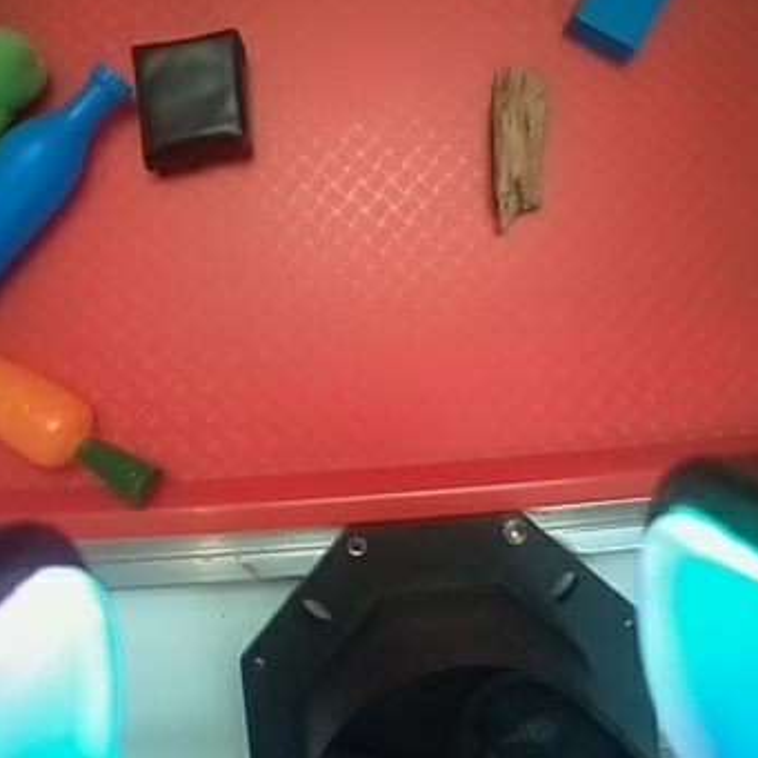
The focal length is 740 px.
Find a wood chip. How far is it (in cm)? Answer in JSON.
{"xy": [516, 143], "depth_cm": 31.1}
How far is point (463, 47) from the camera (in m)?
0.320
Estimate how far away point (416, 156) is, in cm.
31.6
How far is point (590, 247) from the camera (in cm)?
31.4
